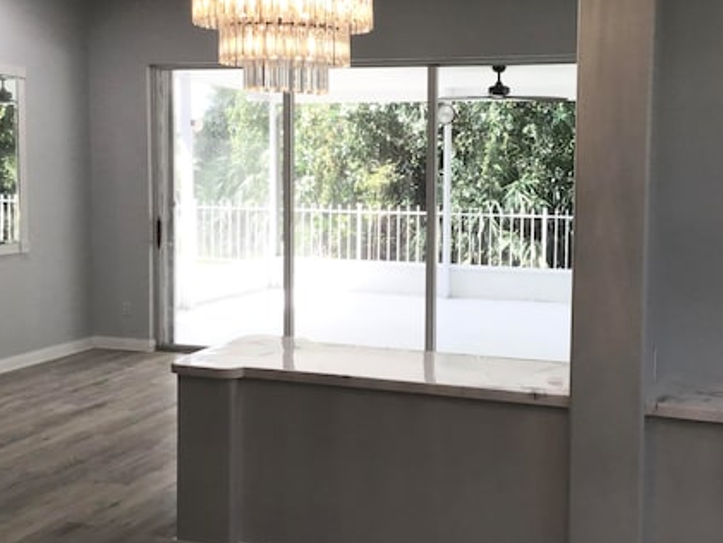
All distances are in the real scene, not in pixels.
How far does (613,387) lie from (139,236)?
499 cm

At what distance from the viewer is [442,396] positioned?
306 cm

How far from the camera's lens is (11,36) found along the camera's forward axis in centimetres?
640

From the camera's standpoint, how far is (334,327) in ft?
22.2

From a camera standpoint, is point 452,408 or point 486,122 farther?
point 486,122

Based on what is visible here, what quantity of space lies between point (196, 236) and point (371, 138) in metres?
1.62

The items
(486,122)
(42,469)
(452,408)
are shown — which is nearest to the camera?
(452,408)

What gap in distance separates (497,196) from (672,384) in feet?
11.0

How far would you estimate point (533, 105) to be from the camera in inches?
240

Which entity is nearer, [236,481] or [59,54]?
[236,481]

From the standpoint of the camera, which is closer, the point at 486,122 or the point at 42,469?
the point at 42,469

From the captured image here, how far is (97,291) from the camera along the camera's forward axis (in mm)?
7297

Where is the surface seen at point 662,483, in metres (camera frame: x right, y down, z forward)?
(0.92, 0.65, 2.84)

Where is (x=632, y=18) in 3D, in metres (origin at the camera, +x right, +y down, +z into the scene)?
(0.79, -0.74, 2.67)

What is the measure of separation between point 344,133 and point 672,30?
3.77m

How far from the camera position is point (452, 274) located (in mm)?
6381

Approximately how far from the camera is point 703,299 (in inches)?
120

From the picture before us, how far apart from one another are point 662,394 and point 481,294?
3.50 metres

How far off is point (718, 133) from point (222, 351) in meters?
1.93

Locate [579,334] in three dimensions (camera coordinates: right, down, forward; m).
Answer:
(0.66, 0.19, 2.82)

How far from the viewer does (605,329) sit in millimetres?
2791

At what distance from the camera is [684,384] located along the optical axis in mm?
3020

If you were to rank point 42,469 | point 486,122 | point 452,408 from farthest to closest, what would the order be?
point 486,122 > point 42,469 > point 452,408
